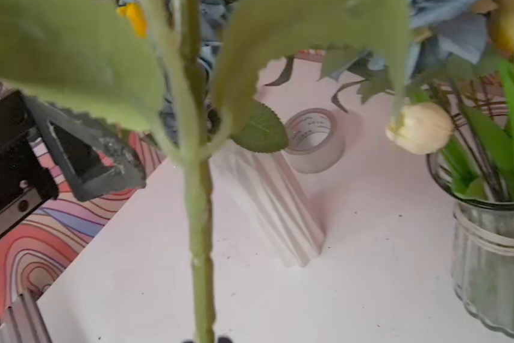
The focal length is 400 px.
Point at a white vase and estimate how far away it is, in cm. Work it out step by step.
Pixel: (257, 177)
Edge pixels: (250, 217), (297, 179)
Apparent size = sqrt((297 - 250)^2 + (217 - 179)^2) = 60 px
Actual size ≈ 7.3 cm
Distance = focal length * actual size / apparent size = 400 * 7.3 / 60 = 48.7 cm
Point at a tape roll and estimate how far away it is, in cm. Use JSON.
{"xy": [313, 152], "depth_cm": 64.0}
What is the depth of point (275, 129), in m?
0.320
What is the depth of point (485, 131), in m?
0.302
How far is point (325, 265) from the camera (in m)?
0.550
